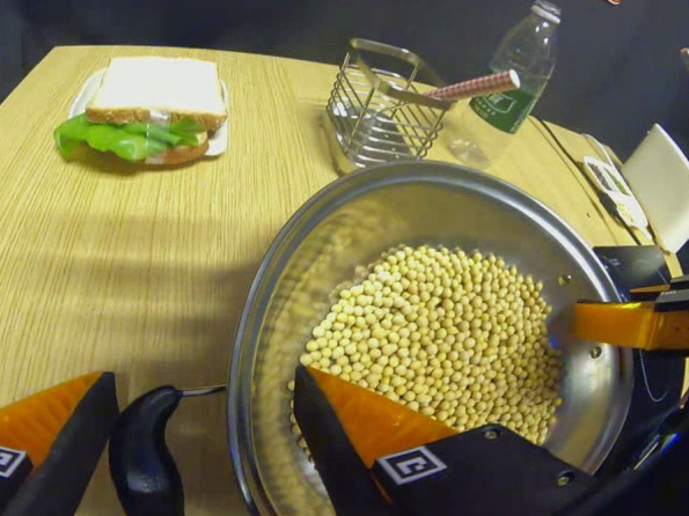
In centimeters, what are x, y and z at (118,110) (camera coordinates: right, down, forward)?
(-13.6, -10.6, 18.2)

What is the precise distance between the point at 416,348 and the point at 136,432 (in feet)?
0.505

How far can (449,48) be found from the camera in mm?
502

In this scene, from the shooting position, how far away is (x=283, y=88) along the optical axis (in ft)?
1.131

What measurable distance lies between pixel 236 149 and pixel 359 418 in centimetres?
22.8

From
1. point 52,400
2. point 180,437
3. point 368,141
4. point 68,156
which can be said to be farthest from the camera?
point 368,141

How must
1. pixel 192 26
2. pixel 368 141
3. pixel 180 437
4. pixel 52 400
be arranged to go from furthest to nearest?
pixel 192 26, pixel 368 141, pixel 180 437, pixel 52 400

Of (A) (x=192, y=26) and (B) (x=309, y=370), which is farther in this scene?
(A) (x=192, y=26)

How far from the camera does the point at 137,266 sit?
0.177 m

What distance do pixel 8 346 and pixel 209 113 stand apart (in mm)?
202

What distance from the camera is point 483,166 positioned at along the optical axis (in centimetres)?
37.7

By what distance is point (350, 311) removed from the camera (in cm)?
21.3

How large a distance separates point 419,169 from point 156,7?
45.6cm

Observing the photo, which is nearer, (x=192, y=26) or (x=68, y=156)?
(x=68, y=156)

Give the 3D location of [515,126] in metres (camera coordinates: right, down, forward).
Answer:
(0.185, -0.133, 0.326)

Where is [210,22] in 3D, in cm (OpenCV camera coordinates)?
(-15.7, -37.1, 39.1)

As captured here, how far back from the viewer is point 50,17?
30.2 centimetres

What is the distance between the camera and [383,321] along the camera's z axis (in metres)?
0.215

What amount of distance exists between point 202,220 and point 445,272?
16.3cm

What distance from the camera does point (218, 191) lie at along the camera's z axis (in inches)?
9.07

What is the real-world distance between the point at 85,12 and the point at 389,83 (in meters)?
0.479

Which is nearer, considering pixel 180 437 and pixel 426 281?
pixel 180 437

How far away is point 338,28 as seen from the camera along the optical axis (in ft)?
1.445
